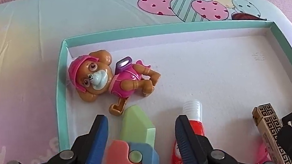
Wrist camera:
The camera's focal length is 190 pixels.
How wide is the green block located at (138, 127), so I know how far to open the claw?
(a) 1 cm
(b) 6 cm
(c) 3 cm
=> c
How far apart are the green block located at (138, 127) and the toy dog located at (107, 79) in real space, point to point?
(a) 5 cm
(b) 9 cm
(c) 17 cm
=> a
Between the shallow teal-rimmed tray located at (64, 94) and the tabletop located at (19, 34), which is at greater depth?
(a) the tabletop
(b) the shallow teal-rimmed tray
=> a
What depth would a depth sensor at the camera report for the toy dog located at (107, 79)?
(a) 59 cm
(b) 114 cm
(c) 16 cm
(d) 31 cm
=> c
